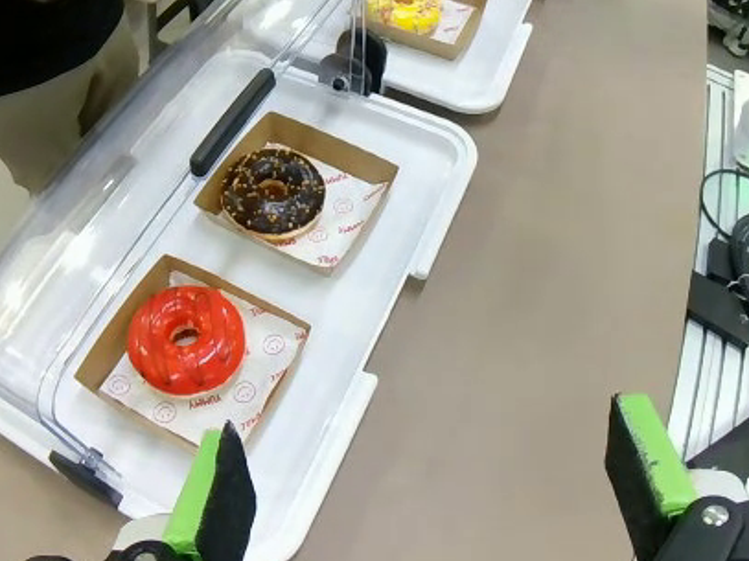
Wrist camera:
**open gripper how much for the red donut located at 186,339?**
approx. 0.090 metres

**how far between the red donut located at 186,339 and the chocolate donut located at 271,192**
approx. 0.156 metres

**Depth estimate for the chocolate donut located at 271,192, please.**
approx. 0.586 metres

